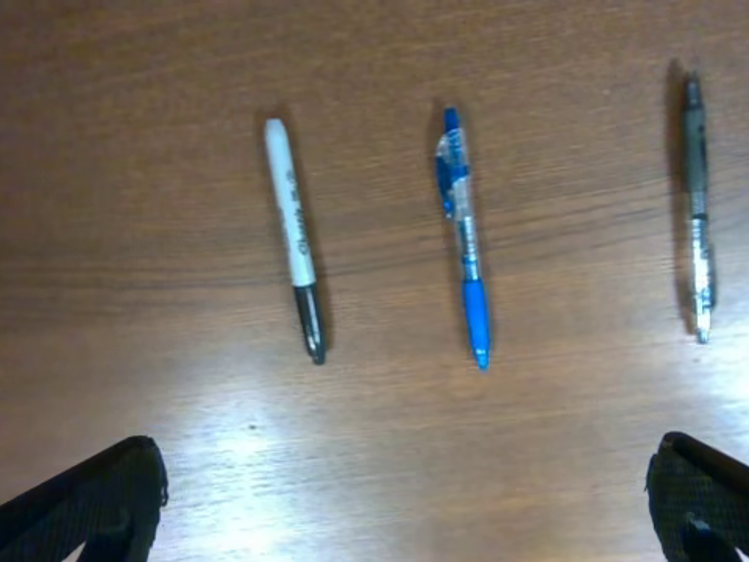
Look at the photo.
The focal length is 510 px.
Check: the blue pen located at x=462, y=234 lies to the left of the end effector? no
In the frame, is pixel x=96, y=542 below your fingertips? Yes.
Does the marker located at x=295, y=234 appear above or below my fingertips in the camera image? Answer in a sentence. In the camera image, the marker located at x=295, y=234 is above the fingertips.
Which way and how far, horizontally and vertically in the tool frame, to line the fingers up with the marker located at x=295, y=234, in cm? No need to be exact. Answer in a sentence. It's 6 centimetres left and 2 centimetres down in the gripper's frame.
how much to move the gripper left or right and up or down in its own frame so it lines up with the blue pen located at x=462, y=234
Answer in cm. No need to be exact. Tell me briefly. Move the gripper 3 centimetres right and 2 centimetres down.
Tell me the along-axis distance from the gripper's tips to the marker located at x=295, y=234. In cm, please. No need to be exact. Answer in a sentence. Depth-wise, along the approach, the marker located at x=295, y=234 lies in front of the fingers by 18 centimetres.
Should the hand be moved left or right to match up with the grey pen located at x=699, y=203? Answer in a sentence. The grey pen located at x=699, y=203 is positioned to the gripper's right.
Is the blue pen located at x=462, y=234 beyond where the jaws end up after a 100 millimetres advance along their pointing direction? yes
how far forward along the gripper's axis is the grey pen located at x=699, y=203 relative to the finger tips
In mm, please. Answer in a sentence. Along the tool axis, the grey pen located at x=699, y=203 sits beyond the tool tip by 177 millimetres.
